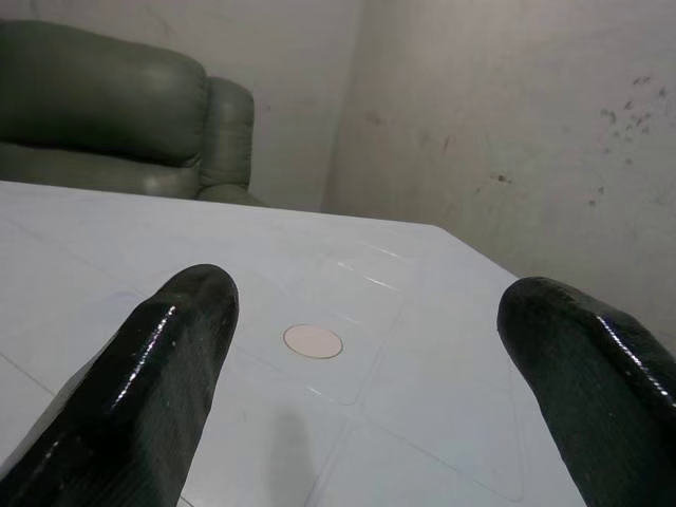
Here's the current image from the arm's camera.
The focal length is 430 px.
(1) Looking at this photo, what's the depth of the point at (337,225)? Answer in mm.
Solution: 783 mm.
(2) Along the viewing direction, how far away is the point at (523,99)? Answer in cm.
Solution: 86.3 cm.
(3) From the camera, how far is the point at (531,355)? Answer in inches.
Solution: 3.5 in.
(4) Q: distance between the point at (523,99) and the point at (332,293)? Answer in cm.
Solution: 64.7 cm.
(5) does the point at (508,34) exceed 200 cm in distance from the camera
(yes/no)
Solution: No.
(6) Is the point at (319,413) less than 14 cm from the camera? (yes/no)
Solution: No.
